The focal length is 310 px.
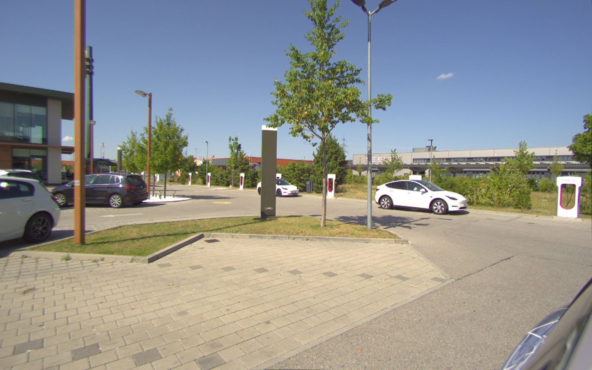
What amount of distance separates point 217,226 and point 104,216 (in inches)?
195

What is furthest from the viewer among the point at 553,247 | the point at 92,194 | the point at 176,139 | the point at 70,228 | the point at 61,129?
the point at 61,129

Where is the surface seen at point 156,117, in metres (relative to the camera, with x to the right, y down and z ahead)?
(-8.62, -3.89, 19.51)

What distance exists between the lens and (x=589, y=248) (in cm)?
715

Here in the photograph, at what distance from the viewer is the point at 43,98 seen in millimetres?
31195

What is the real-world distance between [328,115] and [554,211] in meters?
14.1

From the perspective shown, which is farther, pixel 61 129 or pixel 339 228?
pixel 61 129

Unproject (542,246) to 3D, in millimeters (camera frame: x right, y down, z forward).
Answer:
(5801, 1457, 7099)

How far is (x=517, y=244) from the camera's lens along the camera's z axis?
734 cm

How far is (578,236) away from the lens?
8.85 meters

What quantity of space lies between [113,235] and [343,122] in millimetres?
6864

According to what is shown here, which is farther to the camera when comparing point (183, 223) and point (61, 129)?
point (61, 129)

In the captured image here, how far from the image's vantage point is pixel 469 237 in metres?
8.07

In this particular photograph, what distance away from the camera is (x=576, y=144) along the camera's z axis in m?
17.0

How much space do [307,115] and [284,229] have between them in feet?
9.68

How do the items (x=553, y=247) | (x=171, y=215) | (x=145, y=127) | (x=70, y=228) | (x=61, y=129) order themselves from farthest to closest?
(x=61, y=129) → (x=145, y=127) → (x=171, y=215) → (x=70, y=228) → (x=553, y=247)

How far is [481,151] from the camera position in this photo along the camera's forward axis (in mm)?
72772

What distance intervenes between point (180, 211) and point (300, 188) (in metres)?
18.1

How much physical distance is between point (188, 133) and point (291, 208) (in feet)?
27.7

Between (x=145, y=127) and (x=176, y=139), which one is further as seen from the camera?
(x=145, y=127)

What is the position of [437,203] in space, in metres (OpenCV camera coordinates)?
(7.06, 1.01, 14.79)

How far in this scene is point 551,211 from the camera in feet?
50.7

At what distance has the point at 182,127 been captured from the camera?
18.4 metres
